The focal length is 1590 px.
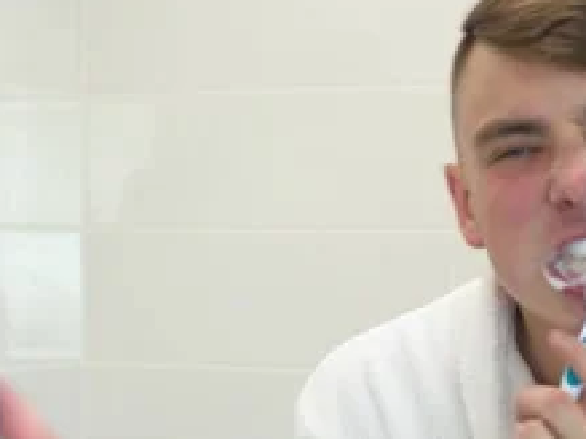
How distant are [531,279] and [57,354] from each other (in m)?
0.35

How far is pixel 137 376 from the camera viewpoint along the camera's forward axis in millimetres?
1061

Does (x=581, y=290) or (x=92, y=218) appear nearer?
(x=581, y=290)

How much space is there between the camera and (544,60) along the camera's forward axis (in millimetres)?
928

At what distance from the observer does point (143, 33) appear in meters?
1.07

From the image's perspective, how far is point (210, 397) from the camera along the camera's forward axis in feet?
3.40

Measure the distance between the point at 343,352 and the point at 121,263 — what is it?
170 millimetres

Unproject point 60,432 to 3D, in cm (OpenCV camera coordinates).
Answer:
(-16, 14, 107)

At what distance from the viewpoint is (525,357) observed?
965 mm

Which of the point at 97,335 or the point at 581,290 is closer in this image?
the point at 581,290

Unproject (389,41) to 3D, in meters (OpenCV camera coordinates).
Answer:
(0.06, -0.11, 1.00)

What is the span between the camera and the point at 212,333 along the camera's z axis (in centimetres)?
104

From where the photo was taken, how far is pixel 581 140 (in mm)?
912

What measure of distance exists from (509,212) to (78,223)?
0.32 metres

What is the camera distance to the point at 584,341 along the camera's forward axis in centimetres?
90

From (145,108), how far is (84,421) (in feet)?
0.70

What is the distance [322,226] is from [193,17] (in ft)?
0.54

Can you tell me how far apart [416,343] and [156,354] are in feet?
0.58

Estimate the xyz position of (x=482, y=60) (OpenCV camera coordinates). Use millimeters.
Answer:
(115, -96, 965)

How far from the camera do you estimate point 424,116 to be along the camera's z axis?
1.00 metres
